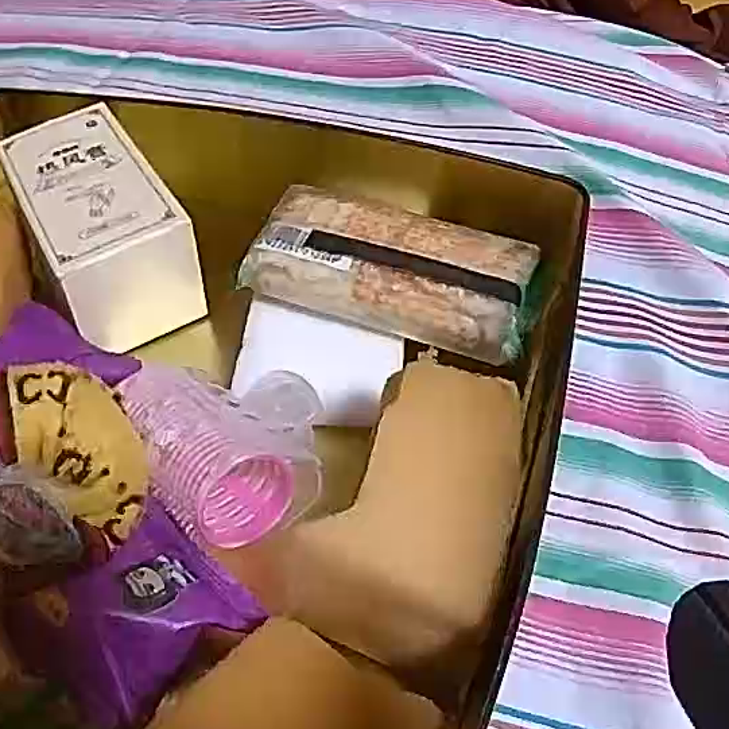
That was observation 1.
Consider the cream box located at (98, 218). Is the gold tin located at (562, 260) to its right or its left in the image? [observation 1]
Right.
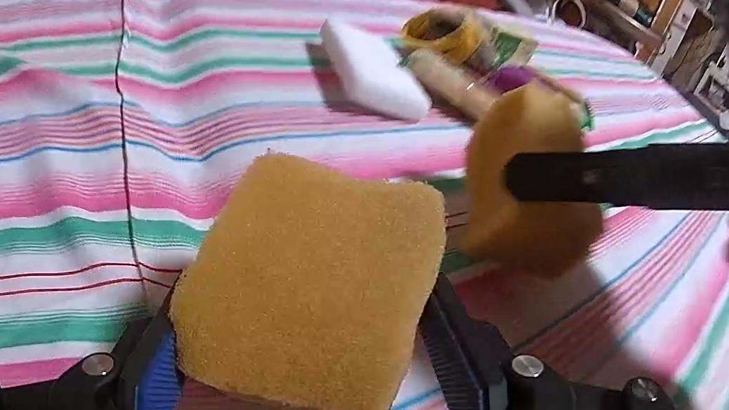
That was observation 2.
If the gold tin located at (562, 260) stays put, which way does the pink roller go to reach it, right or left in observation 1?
Right.
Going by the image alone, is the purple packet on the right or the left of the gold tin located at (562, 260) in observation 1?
Left.
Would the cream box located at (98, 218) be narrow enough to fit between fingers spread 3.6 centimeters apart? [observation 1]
No.
